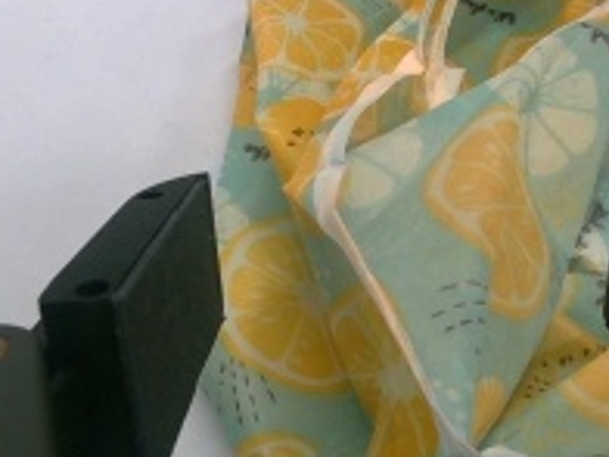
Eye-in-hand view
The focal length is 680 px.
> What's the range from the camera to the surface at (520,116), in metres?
0.160 metres
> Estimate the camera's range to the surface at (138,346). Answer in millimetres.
78 millimetres
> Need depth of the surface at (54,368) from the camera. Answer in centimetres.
7.7 centimetres
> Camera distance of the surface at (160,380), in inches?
3.3 inches
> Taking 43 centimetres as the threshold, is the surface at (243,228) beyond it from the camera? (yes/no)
no
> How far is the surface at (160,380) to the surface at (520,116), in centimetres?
11.2 centimetres
